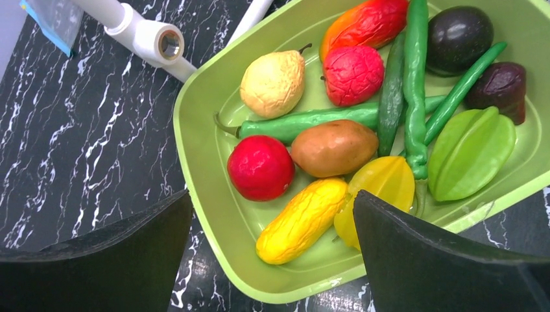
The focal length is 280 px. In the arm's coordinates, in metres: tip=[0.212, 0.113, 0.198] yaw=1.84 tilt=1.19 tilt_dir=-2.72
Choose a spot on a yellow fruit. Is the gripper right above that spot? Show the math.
Yellow fruit: at (301, 221)
Going straight down, the gripper lands at: (322, 216)
Gap right in the picture: about -0.021 m
Gap up in the picture: about -0.005 m
Picture right, in the arm's axes = (cos(yaw), sin(yaw)) = (cos(1.84), sin(1.84)) = (-0.266, 0.964)
Picture up, in the arm's axes = (-sin(yaw), cos(yaw)) = (-0.964, -0.266)
Move = gap right * picture right + gap up * picture up = -0.021 * (-0.266, 0.964) + (-0.005) * (-0.964, -0.266) = (0.010, -0.019) m
Target = tip + move = (0.212, 0.113) + (0.010, -0.019) = (0.222, 0.094) m
Length of the move = sqrt(0.010^2 + (-0.019)^2) = 0.021 m
Lined up (within 0.02 m)? 0.021 >= 0.02, so no
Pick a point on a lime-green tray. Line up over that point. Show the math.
Lime-green tray: at (194, 162)
Going straight down, the gripper lands at: (322, 216)
Gap right in the picture: about -0.138 m
Gap up in the picture: about 0.064 m
Picture right, in the arm's axes = (cos(yaw), sin(yaw)) = (cos(1.84), sin(1.84)) = (-0.266, 0.964)
Picture up, in the arm's axes = (-sin(yaw), cos(yaw)) = (-0.964, -0.266)
Move = gap right * picture right + gap up * picture up = -0.138 * (-0.266, 0.964) + 0.064 * (-0.964, -0.266) = (-0.025, -0.150) m
Target = tip + move = (0.212, 0.113) + (-0.025, -0.150) = (0.187, -0.037) m
Length of the move = sqrt((-0.025)^2 + (-0.150)^2) = 0.152 m
Lined up before the move (within 0.02 m)? 0.152 >= 0.02, so no
